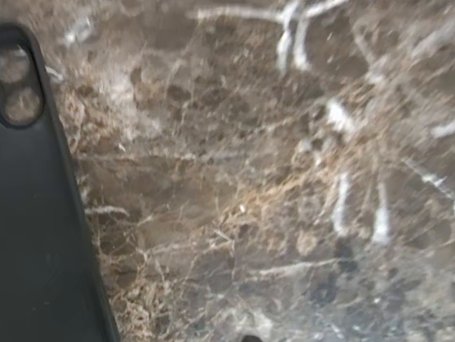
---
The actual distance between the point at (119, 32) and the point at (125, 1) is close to 0.015 m.
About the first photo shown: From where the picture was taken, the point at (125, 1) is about 0.172 m away.
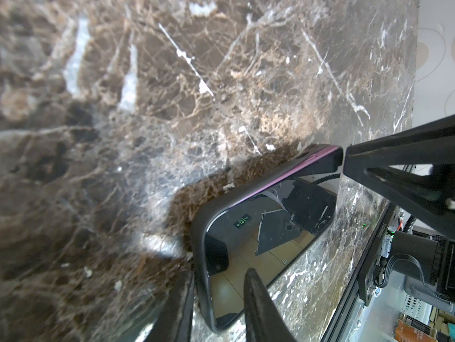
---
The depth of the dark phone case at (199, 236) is 0.085 m.
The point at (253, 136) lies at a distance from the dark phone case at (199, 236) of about 0.064 m.
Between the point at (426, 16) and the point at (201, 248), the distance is 0.604 m.
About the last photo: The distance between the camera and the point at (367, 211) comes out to 0.294 m.
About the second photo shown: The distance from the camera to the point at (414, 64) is 0.377 m.
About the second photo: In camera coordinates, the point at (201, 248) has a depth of 0.085 m.
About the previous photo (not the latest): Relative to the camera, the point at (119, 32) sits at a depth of 0.169 m.
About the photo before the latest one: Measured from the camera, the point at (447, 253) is 0.193 m away.
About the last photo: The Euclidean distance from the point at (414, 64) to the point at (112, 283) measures 0.549 m.
